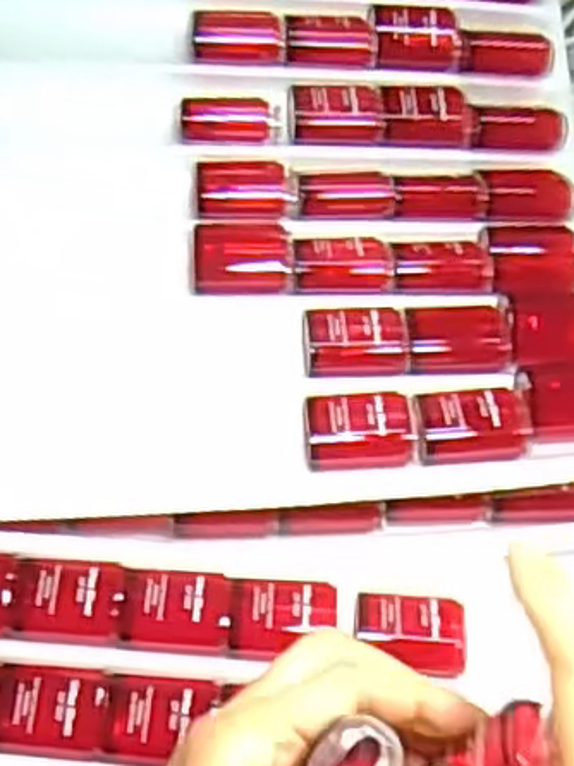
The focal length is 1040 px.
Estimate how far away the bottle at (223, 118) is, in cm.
47.5
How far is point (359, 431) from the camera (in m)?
0.401
